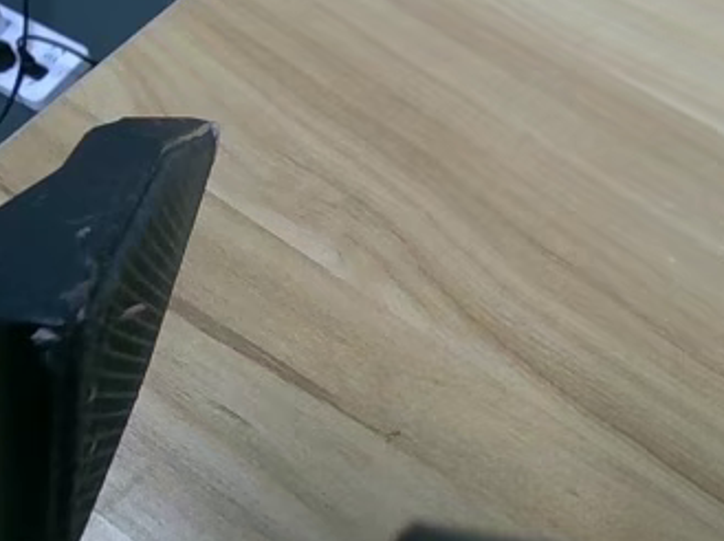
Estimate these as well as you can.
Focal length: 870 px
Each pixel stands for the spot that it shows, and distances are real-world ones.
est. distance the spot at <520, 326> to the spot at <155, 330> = 100 millimetres
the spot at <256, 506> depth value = 164 millimetres
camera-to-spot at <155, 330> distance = 86 millimetres
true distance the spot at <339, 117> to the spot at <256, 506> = 91 millimetres
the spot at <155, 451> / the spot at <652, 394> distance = 95 millimetres
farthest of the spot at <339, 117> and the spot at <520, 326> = The spot at <339, 117>
